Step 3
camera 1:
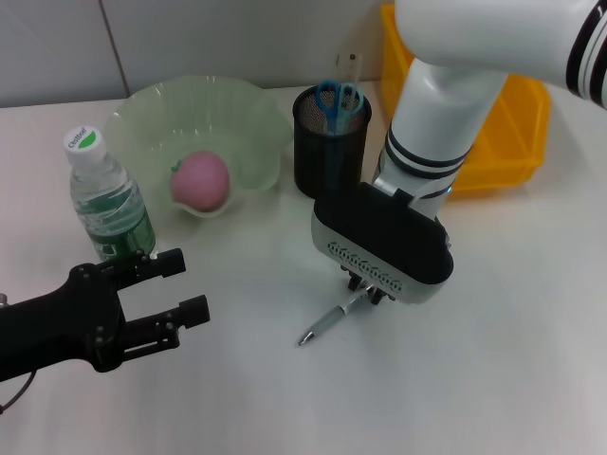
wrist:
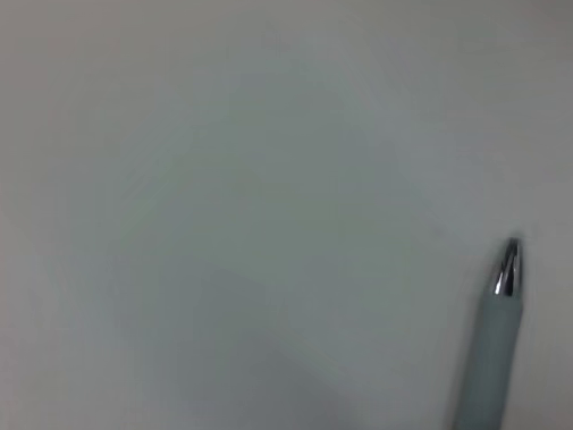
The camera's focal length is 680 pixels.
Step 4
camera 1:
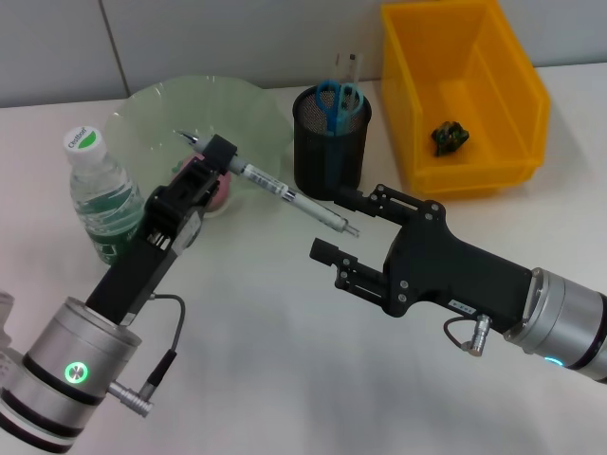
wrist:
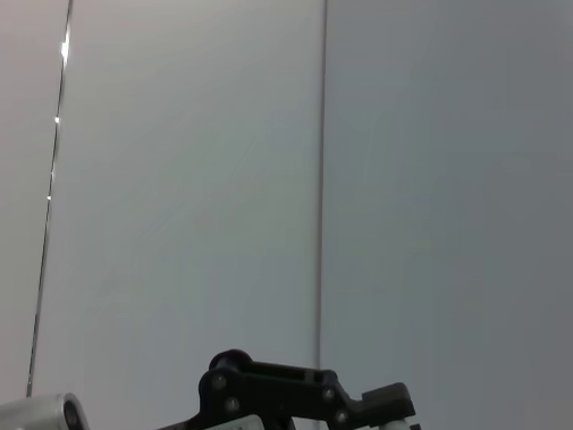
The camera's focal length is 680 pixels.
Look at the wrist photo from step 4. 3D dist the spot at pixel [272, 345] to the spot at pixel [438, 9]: 449 mm
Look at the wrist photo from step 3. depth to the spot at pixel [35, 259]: 173 mm
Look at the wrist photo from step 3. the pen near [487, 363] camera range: 179 mm
